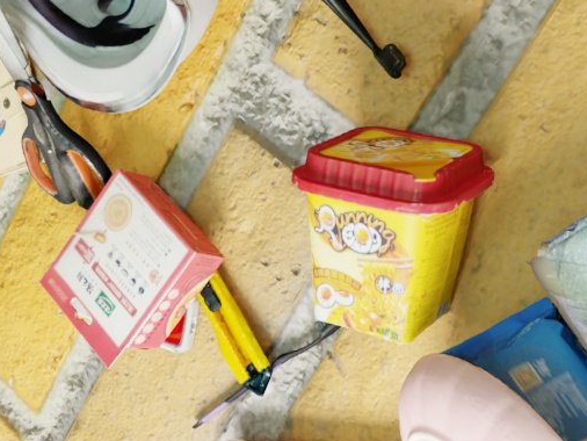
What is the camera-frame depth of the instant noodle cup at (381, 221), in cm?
73.8
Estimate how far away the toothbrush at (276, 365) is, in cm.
86.2
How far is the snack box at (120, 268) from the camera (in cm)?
88.5
